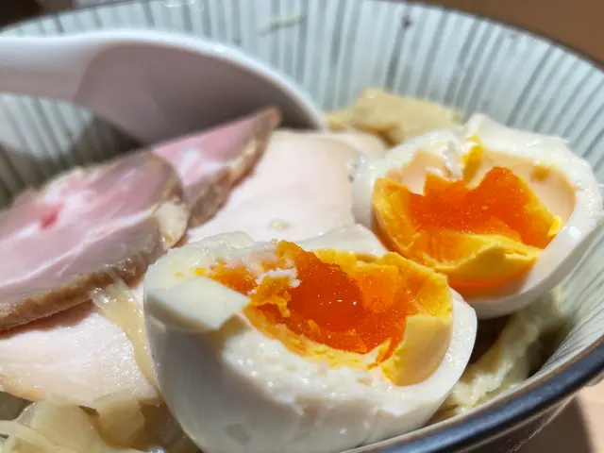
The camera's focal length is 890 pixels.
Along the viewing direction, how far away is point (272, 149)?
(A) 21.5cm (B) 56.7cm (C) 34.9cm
(A)
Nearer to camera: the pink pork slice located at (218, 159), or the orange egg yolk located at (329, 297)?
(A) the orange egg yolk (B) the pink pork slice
(A)
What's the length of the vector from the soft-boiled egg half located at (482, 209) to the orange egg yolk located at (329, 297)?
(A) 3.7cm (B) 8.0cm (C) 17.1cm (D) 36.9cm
(A)
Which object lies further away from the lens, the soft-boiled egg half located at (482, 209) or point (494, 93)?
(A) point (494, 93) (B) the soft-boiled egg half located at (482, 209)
(A)
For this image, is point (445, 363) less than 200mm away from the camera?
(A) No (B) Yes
(B)
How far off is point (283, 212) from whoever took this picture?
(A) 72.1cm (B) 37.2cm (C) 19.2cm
(C)
